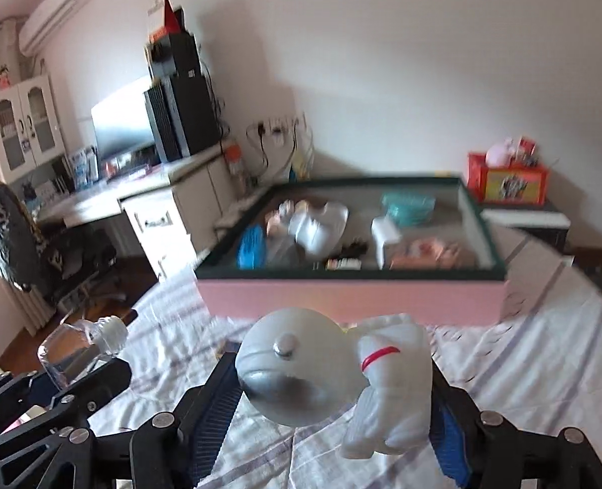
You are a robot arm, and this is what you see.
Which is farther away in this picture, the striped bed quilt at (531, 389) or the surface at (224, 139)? the surface at (224, 139)
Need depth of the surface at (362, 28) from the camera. about 105.2 cm
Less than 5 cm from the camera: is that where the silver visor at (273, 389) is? no
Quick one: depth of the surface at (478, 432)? about 6.0 cm
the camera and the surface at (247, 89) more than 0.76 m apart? yes
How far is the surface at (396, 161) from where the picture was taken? about 130.4 cm
